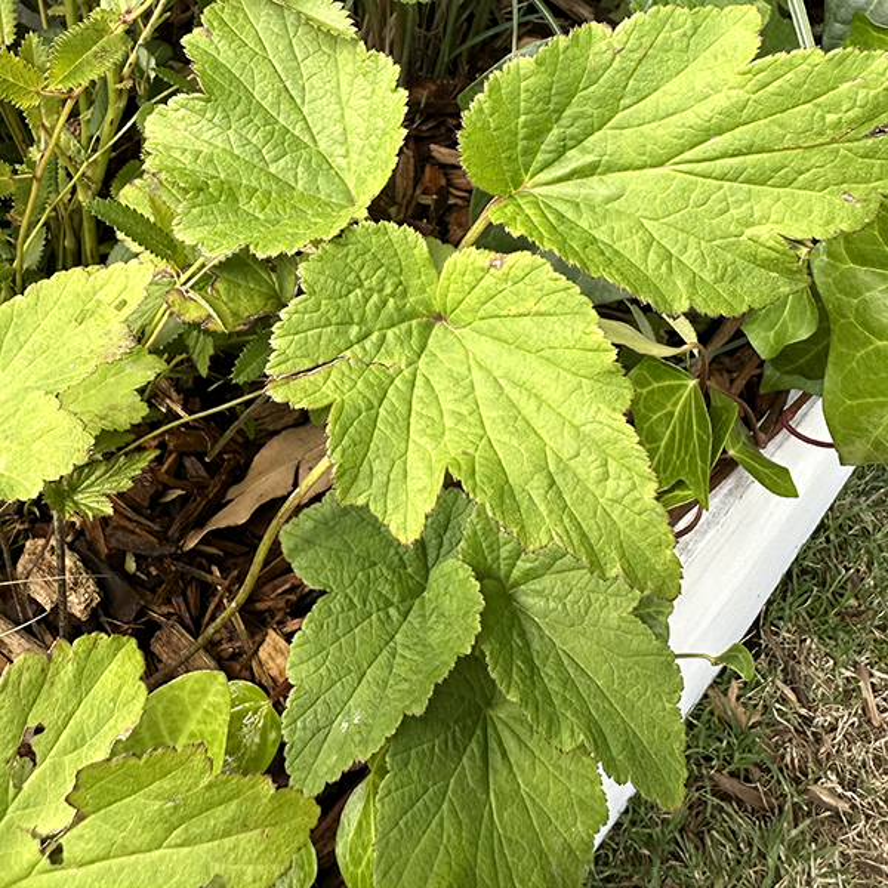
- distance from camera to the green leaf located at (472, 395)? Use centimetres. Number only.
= 38.1
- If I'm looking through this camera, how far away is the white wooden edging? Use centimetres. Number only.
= 58.0
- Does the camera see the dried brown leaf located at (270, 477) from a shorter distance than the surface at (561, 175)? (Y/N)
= N
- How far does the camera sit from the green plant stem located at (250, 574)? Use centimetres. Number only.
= 46.6
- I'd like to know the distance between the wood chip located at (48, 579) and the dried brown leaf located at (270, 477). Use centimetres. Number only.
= 9.7
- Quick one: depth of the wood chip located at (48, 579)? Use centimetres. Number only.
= 46.1
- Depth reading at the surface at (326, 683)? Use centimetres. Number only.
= 42.6
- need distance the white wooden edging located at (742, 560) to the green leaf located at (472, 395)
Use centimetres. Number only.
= 24.1
